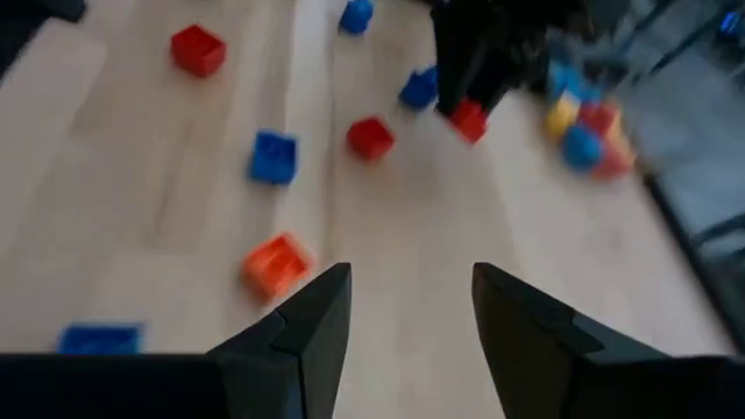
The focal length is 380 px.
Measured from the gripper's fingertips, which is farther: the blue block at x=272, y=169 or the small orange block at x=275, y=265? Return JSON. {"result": "blue block"}
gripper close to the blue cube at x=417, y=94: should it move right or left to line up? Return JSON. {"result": "right"}
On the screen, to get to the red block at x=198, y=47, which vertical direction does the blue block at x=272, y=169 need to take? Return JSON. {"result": "up"}
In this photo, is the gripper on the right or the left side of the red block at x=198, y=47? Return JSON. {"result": "right"}
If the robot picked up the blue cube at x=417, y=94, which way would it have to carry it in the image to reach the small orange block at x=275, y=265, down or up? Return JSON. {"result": "down"}
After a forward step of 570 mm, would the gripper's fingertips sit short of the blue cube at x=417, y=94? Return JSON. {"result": false}
